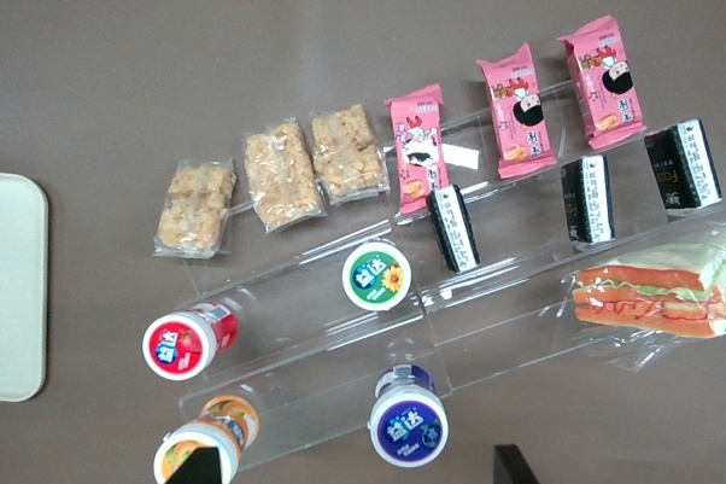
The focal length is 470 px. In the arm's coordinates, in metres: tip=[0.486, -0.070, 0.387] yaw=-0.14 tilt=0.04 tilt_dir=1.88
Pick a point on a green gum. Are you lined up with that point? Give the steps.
Green gum: pixel (379, 274)
Going straight down, the gripper lands at: (390, 304)
Gap right in the picture ~ -0.004 m
Gap up in the picture ~ 0.046 m
Picture right, in the arm's axes = (cos(yaw), sin(yaw)) = (cos(-0.14), sin(-0.14)) = (0.990, -0.140)
Picture up, in the arm's axes = (-sin(yaw), cos(yaw)) = (0.140, 0.990)
Move = gap right * picture right + gap up * picture up = -0.004 * (0.990, -0.140) + 0.046 * (0.140, 0.990) = (0.002, 0.046) m
New position = tip + move = (0.486, -0.070) + (0.002, 0.046) = (0.488, -0.024) m
Distance to move = sqrt(0.002**2 + 0.046**2) = 0.046 m
Lined up (within 0.02 m)? 0.046 >= 0.02, so no
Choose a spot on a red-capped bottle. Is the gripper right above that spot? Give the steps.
Red-capped bottle: pixel (188, 340)
Going straight down, the gripper lands at: (390, 304)
Gap right in the picture ~ -0.162 m
Gap up in the picture ~ -0.005 m
Picture right, in the arm's axes = (cos(yaw), sin(yaw)) = (cos(-0.14), sin(-0.14)) = (0.990, -0.140)
Picture up, in the arm's axes = (-sin(yaw), cos(yaw)) = (0.140, 0.990)
Move = gap right * picture right + gap up * picture up = -0.162 * (0.990, -0.140) + (-0.005) * (0.140, 0.990) = (-0.161, 0.018) m
New position = tip + move = (0.486, -0.070) + (-0.161, 0.018) = (0.325, -0.052) m
Distance to move = sqrt((-0.161)**2 + 0.018**2) = 0.162 m
Lined up (within 0.02 m)? 0.162 >= 0.02, so no
